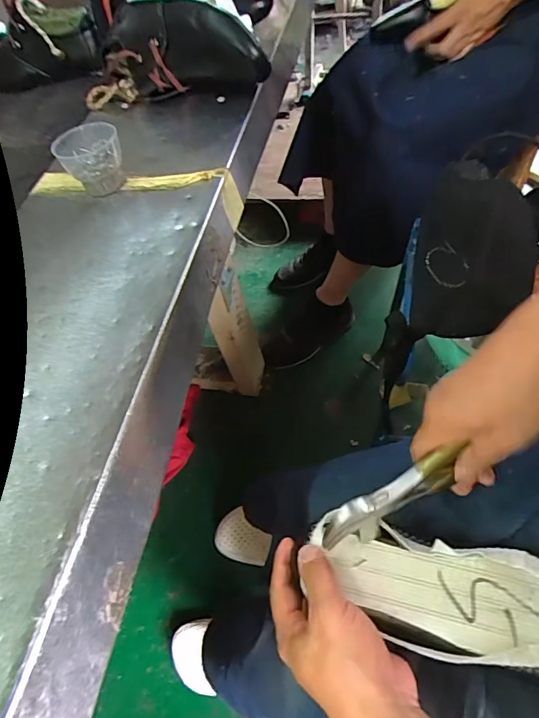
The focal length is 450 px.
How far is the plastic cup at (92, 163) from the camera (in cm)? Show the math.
Opposite edges: (95, 121), (95, 197)
Physical size ~ 7.7 cm
Apparent size = 197 - 121 = 76 px
Depth = focal length * physical size / apparent size = 450 * 7.7 / 76 = 45.6 cm
